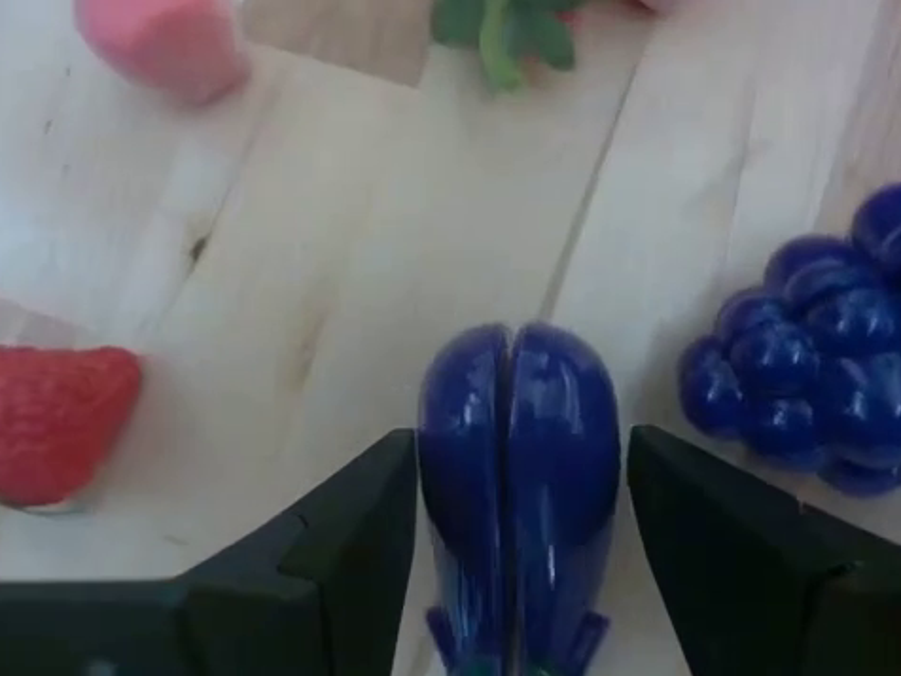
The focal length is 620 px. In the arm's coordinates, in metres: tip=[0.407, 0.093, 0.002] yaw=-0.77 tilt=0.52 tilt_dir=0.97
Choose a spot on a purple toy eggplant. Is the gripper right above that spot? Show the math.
Purple toy eggplant: pixel (517, 472)
Where the gripper would land: (525, 448)
Offset right in the picture ≈ -0.001 m
Offset up in the picture ≈ -0.004 m
Picture right, in the arm's axes = (cos(yaw), sin(yaw)) = (cos(-0.77), sin(-0.77)) = (0.718, -0.696)
Picture up, in the arm's axes = (-sin(yaw), cos(yaw)) = (0.696, 0.718)
Move = offset right * picture right + offset up * picture up = -0.001 * (0.718, -0.696) + (-0.004) * (0.696, 0.718) = (-0.004, -0.002) m
Goal = tip + move = (0.407, 0.093) + (-0.004, -0.002) = (0.403, 0.091) m
Distance to move = sqrt((-0.004)^2 + (-0.002)^2) = 0.004 m
Lined up (within 0.02 m)? 0.004 < 0.02, so yes
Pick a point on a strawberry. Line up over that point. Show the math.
Strawberry: pixel (21, 421)
Where the gripper would land: (525, 448)
Offset right in the picture ≈ -0.088 m
Offset up in the picture ≈ 0.004 m
Picture right, in the arm's axes = (cos(yaw), sin(yaw)) = (cos(-0.77), sin(-0.77)) = (0.718, -0.696)
Picture up, in the arm's axes = (-sin(yaw), cos(yaw)) = (0.696, 0.718)
Move = offset right * picture right + offset up * picture up = -0.088 * (0.718, -0.696) + 0.004 * (0.696, 0.718) = (-0.060, 0.064) m
Goal = tip + move = (0.407, 0.093) + (-0.060, 0.064) = (0.347, 0.157) m
Distance to move = sqrt((-0.060)^2 + 0.064^2) = 0.088 m
Lined up before moving (within 0.02 m)? 0.088 >= 0.02, so no
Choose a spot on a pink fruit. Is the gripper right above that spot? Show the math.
Pink fruit: pixel (161, 44)
Where the gripper would land: (525, 448)
Offset right in the picture ≈ -0.068 m
Offset up in the picture ≈ 0.076 m
Picture right, in the arm's axes = (cos(yaw), sin(yaw)) = (cos(-0.77), sin(-0.77)) = (0.718, -0.696)
Picture up, in the arm's axes = (-sin(yaw), cos(yaw)) = (0.696, 0.718)
Move = offset right * picture right + offset up * picture up = -0.068 * (0.718, -0.696) + 0.076 * (0.696, 0.718) = (0.004, 0.102) m
Goal = tip + move = (0.407, 0.093) + (0.004, 0.102) = (0.411, 0.195) m
Distance to move = sqrt(0.004^2 + 0.102^2) = 0.102 m
Lined up (within 0.02 m)? 0.102 >= 0.02, so no
